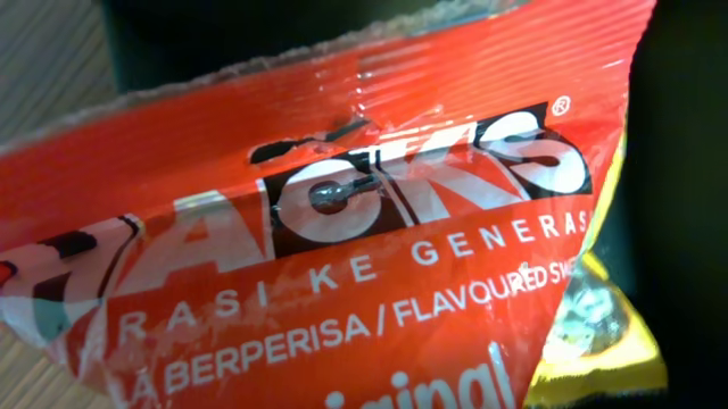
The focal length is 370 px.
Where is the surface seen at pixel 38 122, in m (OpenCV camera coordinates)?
(-0.143, -0.036, 0.160)

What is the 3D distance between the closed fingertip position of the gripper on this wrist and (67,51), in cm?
17.8

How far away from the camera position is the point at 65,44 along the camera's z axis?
0.161m

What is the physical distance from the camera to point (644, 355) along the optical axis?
0.145 metres

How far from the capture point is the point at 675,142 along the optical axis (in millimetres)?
144

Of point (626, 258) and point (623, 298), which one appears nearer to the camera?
point (623, 298)

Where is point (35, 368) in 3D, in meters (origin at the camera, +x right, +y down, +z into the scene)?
(-0.146, 0.072, 0.162)

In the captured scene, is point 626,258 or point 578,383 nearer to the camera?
point 578,383

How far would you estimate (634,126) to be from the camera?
15.9cm

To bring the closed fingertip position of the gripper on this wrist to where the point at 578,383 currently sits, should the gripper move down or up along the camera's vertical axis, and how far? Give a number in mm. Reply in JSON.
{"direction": "down", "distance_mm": 37}

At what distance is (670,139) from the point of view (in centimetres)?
14.6

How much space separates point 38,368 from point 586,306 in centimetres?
23.4

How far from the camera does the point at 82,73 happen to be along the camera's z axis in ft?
0.529

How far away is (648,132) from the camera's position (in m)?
0.153

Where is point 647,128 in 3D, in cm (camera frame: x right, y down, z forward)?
(11.8, -3.2, 15.4)

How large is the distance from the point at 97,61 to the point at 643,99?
237mm

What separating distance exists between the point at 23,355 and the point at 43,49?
0.135 meters

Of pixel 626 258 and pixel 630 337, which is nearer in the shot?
pixel 630 337

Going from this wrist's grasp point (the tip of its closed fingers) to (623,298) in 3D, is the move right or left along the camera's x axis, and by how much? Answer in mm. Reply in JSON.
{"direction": "right", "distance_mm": 107}

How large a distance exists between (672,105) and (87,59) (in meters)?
0.245

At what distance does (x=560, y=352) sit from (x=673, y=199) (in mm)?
78

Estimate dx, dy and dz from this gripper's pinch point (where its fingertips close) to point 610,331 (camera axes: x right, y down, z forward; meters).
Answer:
(0.097, 0.016, 0.049)

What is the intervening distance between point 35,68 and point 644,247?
280 millimetres

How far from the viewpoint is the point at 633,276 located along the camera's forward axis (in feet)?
0.558

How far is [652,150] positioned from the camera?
0.153 m
